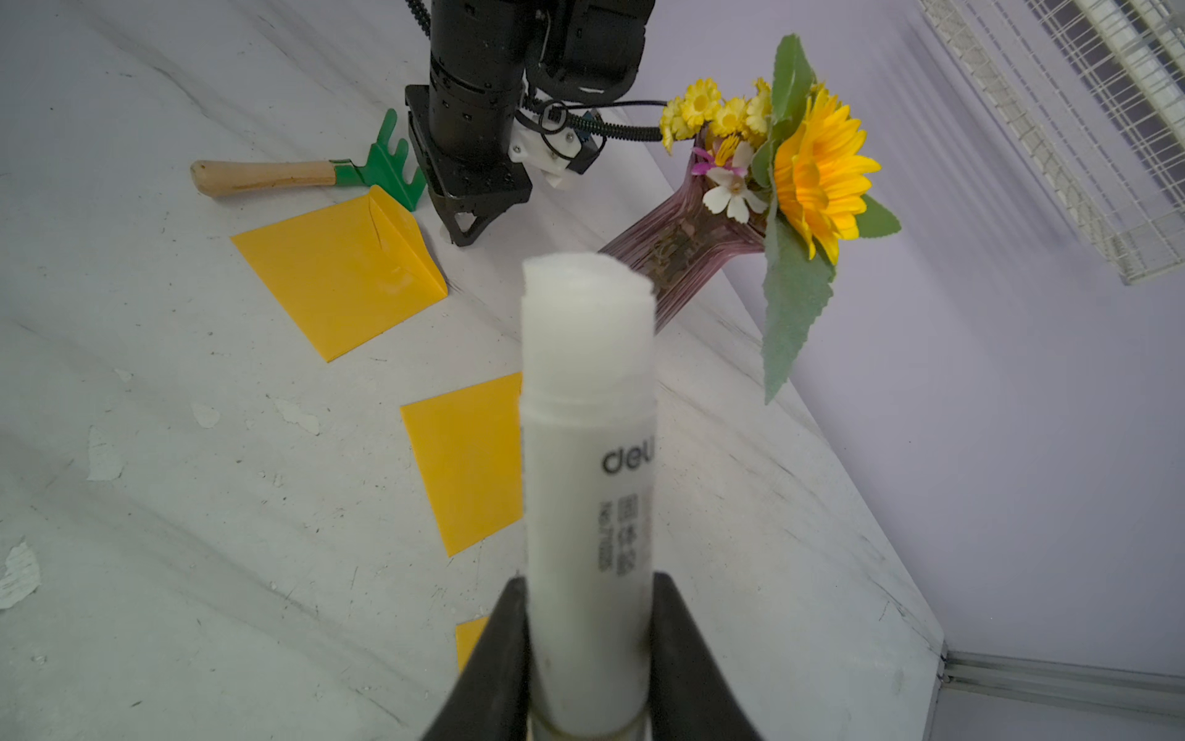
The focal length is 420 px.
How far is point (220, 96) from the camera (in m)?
0.337
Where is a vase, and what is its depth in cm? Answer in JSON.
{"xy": [681, 242], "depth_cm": 30.4}
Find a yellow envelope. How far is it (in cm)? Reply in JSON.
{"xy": [343, 263], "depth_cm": 33.7}
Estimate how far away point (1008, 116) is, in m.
0.340
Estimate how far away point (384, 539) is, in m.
0.284
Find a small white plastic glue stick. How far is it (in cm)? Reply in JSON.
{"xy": [586, 405], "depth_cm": 6.5}
